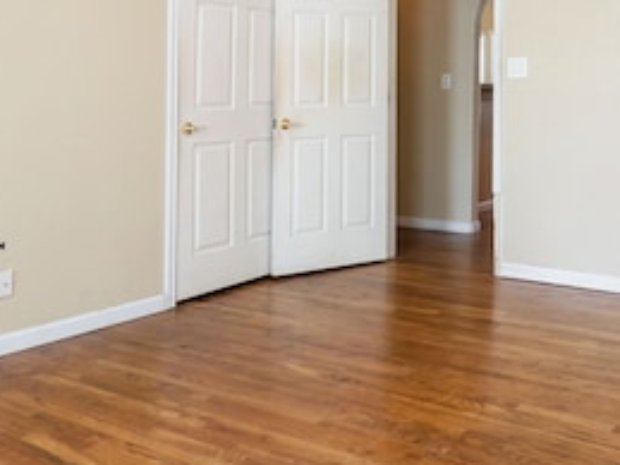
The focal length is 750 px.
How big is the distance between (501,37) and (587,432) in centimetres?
269

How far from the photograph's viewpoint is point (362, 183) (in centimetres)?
495

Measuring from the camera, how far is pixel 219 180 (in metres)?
4.37

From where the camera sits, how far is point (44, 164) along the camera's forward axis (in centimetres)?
356

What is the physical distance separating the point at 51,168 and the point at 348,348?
1586 millimetres

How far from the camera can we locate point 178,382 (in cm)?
305

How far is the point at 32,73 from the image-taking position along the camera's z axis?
346 centimetres

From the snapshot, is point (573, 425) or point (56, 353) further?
point (56, 353)

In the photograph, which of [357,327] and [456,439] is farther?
[357,327]

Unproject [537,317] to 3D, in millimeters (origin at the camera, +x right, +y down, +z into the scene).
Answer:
(1142, 422, 3689)

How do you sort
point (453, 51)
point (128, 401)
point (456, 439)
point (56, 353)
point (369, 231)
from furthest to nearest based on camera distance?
1. point (453, 51)
2. point (369, 231)
3. point (56, 353)
4. point (128, 401)
5. point (456, 439)

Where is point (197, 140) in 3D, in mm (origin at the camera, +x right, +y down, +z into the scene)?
(-606, -520, 4206)

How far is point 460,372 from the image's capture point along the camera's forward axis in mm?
2985

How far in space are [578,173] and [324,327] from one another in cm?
173

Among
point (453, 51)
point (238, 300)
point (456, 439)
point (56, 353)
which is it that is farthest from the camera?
point (453, 51)

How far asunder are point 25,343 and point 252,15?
84.1 inches

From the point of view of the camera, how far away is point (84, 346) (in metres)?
3.59

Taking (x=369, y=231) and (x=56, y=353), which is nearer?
(x=56, y=353)

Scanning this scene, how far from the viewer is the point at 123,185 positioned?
3891mm

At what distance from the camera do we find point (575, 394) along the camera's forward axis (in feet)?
8.90

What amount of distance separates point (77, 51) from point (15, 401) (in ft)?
5.25

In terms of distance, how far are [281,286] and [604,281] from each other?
1.88m

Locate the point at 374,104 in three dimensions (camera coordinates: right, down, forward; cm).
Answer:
(44, -86, 492)
